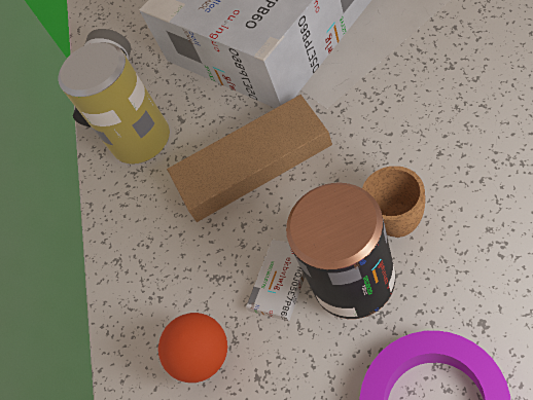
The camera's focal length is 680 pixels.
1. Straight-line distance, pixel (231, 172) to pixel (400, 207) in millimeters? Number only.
167
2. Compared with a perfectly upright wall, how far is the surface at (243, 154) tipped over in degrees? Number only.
90
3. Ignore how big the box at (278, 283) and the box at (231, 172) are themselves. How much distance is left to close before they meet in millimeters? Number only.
65
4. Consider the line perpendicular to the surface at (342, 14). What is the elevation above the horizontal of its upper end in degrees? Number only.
0
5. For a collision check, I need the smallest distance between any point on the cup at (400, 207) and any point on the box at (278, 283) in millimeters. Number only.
59
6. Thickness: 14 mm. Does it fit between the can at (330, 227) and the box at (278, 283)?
No
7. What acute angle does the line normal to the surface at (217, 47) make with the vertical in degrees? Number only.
89
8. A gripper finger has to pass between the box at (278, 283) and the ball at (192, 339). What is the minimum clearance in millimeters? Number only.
29
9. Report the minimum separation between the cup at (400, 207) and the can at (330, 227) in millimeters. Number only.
6
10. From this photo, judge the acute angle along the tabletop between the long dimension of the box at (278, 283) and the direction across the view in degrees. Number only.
69
